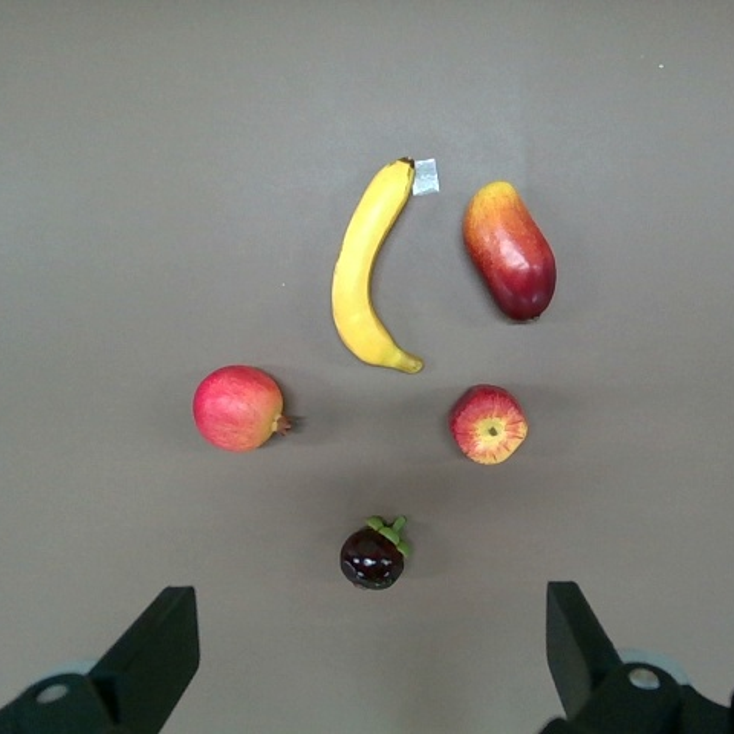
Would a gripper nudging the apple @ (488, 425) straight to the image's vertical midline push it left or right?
Left.
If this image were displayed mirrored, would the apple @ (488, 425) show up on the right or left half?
Left.
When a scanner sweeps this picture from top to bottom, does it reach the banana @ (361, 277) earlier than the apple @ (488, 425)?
Yes.
